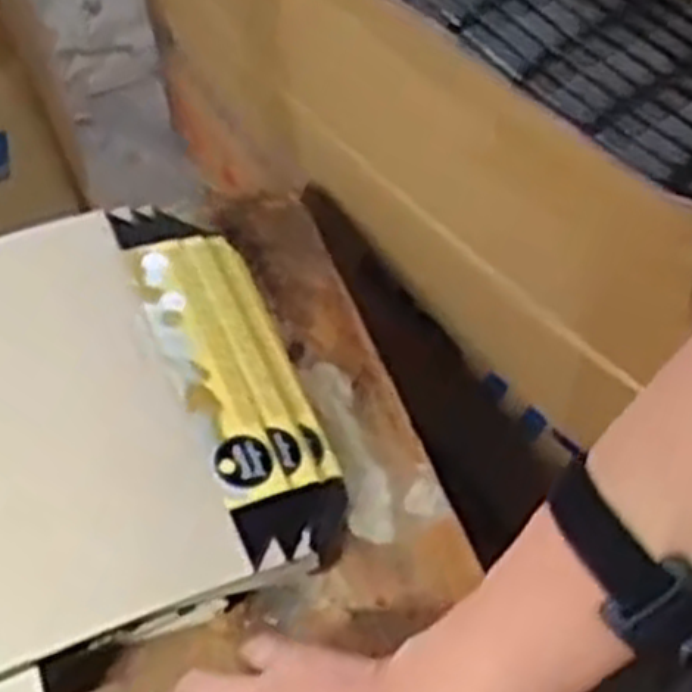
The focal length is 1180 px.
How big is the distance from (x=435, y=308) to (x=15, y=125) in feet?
1.315

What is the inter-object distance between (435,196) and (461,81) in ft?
0.359

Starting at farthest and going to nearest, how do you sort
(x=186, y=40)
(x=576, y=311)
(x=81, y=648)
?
1. (x=186, y=40)
2. (x=576, y=311)
3. (x=81, y=648)

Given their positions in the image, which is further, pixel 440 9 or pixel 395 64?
pixel 440 9

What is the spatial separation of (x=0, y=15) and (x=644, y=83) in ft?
1.666

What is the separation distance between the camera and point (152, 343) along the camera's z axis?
0.652 m

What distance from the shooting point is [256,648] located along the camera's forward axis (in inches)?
20.82

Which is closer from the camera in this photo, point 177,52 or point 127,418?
point 127,418

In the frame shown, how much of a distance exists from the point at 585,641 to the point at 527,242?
0.261 meters

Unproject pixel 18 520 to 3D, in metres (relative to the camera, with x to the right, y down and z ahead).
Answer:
(-0.171, 0.090, 0.616)

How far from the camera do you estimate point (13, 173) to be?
0.983 metres

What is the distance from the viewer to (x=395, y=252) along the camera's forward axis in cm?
79.9

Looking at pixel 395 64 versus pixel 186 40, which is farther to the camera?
pixel 186 40

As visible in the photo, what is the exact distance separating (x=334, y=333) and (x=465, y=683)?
1.030ft

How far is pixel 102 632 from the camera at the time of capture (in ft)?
1.890

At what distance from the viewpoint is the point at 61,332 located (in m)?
0.648

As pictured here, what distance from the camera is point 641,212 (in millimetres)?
521

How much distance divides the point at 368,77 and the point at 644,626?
13.84 inches

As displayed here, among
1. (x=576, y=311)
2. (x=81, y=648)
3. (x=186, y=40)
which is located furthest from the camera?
(x=186, y=40)

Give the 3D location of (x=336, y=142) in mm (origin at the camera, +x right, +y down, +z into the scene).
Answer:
(-6, -133, 756)

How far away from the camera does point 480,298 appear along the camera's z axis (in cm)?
72.6

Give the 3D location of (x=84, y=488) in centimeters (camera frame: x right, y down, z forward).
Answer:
(-13.8, 7.4, 62.4)

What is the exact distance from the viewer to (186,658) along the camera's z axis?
61.0 centimetres
